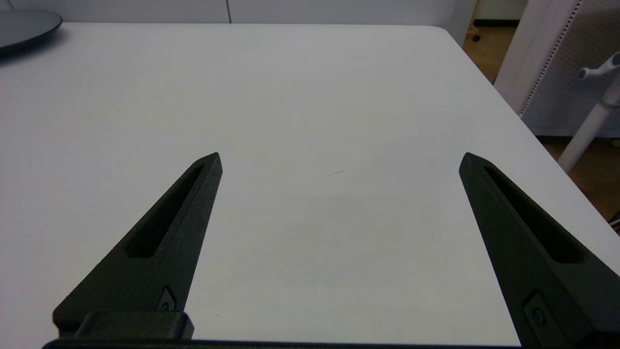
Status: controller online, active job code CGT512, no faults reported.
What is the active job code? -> The active job code is CGT512.
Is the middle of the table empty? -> Yes, the middle of the table is empty.
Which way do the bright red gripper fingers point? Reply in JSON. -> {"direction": "away from the camera", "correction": "the gripper fingers are black, not bright red"}
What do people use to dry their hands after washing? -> A towel.
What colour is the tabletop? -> The tabletop is white.
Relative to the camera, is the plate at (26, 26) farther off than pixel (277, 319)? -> Yes.
